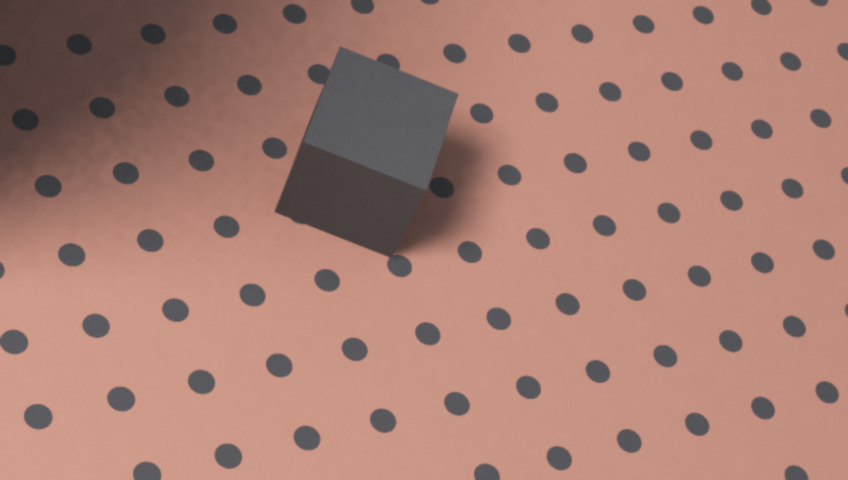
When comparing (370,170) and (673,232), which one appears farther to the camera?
(673,232)

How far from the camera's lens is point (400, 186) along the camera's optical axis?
2.758 ft

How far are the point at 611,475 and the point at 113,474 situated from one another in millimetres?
194

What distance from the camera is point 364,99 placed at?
2.799 ft

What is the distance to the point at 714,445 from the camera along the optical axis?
0.88 meters

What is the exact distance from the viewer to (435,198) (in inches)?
35.46

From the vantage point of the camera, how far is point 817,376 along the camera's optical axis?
90.7 centimetres

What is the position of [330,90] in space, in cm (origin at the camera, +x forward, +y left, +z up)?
(85.1, 3.6, 5.8)

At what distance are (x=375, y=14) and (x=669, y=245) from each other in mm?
160

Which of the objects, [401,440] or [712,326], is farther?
[712,326]

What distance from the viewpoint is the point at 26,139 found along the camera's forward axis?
86.1cm

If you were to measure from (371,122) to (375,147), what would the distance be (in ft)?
0.04

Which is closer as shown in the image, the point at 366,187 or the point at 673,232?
the point at 366,187

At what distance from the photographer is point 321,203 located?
2.829ft

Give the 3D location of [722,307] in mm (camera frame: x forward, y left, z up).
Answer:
(912, -124, -28)

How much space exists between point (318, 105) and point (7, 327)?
145mm

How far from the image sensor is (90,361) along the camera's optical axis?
32.17 inches

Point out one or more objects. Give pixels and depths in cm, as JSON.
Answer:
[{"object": "block", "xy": [367, 153], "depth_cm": 84.0}]
